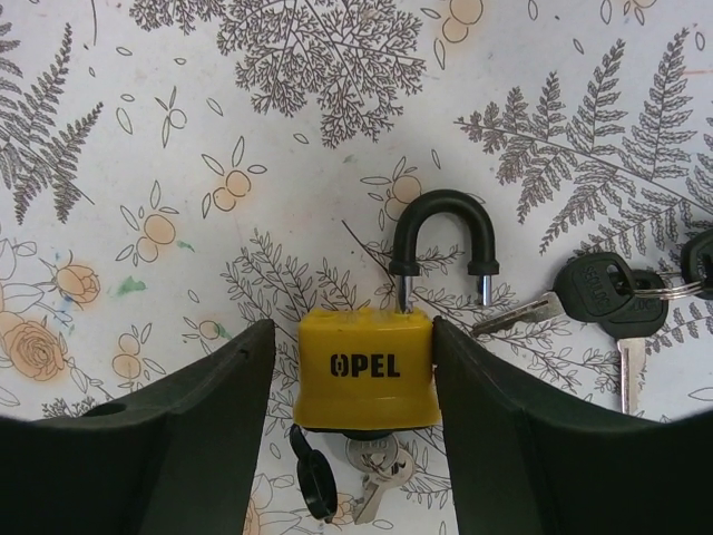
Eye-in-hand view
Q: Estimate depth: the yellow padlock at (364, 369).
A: 13.8 cm
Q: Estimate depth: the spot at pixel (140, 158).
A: 16.1 cm
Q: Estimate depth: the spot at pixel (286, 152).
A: 15.4 cm
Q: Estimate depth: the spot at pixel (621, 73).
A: 13.5 cm
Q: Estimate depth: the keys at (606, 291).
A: 14.1 cm
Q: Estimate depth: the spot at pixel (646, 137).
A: 13.8 cm
